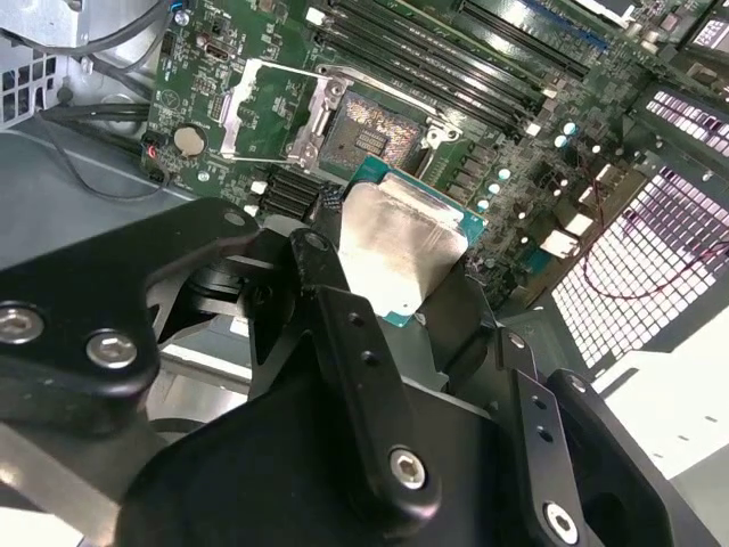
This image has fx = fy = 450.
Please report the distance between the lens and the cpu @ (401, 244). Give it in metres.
0.143
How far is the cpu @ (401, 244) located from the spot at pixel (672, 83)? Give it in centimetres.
22.4
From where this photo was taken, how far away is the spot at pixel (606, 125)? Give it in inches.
11.7
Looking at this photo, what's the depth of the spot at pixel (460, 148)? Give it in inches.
12.2
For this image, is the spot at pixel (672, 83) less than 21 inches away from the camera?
Yes
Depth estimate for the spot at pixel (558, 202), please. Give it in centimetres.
32.8
